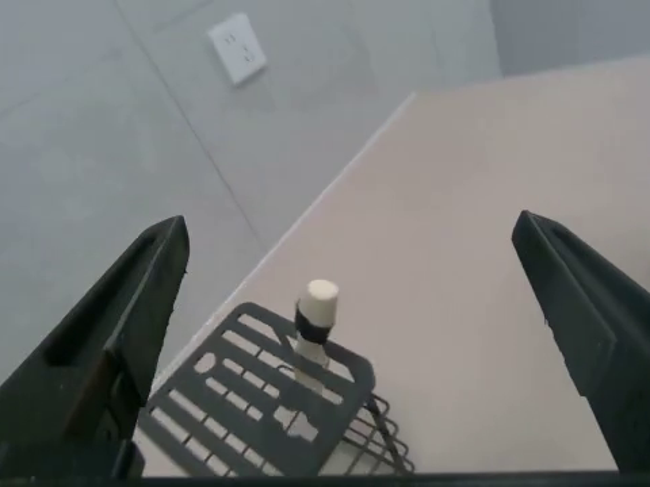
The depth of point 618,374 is 0.084 m.
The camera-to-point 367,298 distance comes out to 0.620 m.
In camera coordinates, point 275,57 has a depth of 0.780 m.
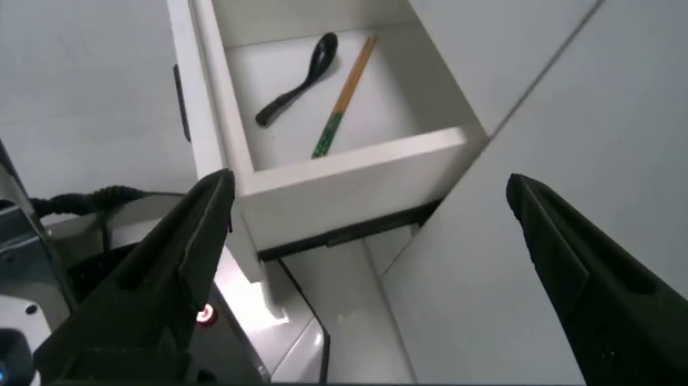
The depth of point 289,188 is 0.253 m.
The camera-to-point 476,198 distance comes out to 0.295 m.
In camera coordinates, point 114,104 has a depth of 0.919 m.
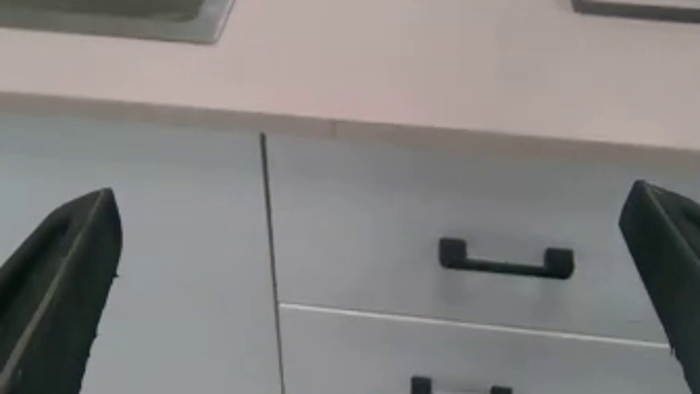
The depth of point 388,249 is 0.548 m.
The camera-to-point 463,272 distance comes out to 0.563 m.
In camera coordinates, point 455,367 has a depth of 0.689 m.
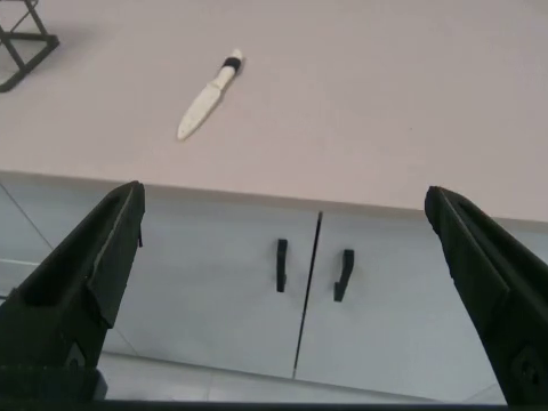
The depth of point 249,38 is 0.611 m.
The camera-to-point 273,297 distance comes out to 0.589 m.
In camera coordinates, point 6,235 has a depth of 0.516 m.
